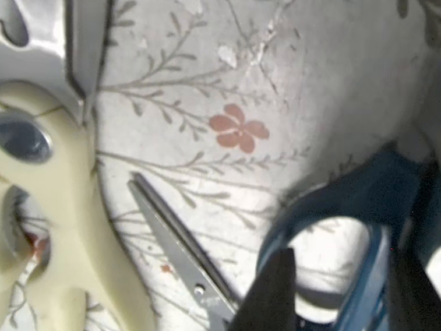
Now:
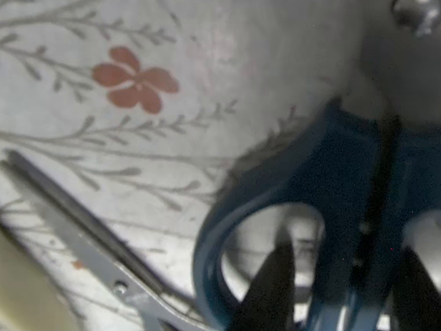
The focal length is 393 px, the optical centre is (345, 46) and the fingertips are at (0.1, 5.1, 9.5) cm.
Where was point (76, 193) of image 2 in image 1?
[177, 209]
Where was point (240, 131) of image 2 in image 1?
[309, 170]
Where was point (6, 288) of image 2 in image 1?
[116, 281]
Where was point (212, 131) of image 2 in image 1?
[288, 169]
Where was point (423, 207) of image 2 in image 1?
out of view
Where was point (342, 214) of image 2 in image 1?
[382, 232]
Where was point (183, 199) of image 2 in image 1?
[258, 220]
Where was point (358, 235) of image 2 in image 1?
[392, 253]
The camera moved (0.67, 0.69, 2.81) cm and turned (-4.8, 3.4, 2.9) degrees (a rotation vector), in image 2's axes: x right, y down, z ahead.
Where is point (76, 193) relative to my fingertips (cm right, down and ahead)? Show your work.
Same point in image 1: (177, 209)
Lens distortion: small
Without the rotation = (177, 209) rotated by (4.8, -3.4, -2.9) degrees = (162, 184)
Shift in x = 162 - 76 = 86 px
Pixels from centre = 162 - 345 = -183 px
Depth = (focal length × move right - pixels from centre × move ahead) / shift = (393 × 0.67 - (-183) × 2.81) / 86 = (263.31 - (-514.23)) / 86 = 777.54 / 86 = 9.0 cm
Right of the camera ≈ -6.2 cm
Down from the camera ≈ 3.1 cm
From the fingertips = (right, down, depth) - fingertips = (-6.2, 3.1, 9.0) - (0.1, 5.1, 9.5) = (-6.3, -2.0, -0.5) cm
Would closing now pinch that exact spot? no
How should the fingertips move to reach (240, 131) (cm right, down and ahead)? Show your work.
Same point in image 1: (309, 170)
Lens distortion: small
Without the rotation = (309, 170) rotated by (4.8, -3.4, -2.9) degrees = (292, 138)
Shift in x = 292 - 240 = 52 px
Pixels from centre = 292 - 345 = -53 px
Depth = (focal length × move right - pixels from centre × move ahead) / shift = (393 × 0.67 - (-53) × 2.81) / 52 = (263.31 - (-148.93)) / 52 = 412.24 / 52 = 7.9 cm
Right of the camera = (x - centre x) × depth / focal length = (240 - 345) × 7.9 / 393 = -2.1 cm
Down from the camera = (y - centre y) × depth / focal length = (131 - 46) × 7.9 / 393 = 1.7 cm
From the fingertips = (right, down, depth) - fingertips = (-2.1, 1.7, 7.9) - (0.1, 5.1, 9.5) = (-2.2, -3.4, -1.6) cm
Would closing now pinch that exact spot? no
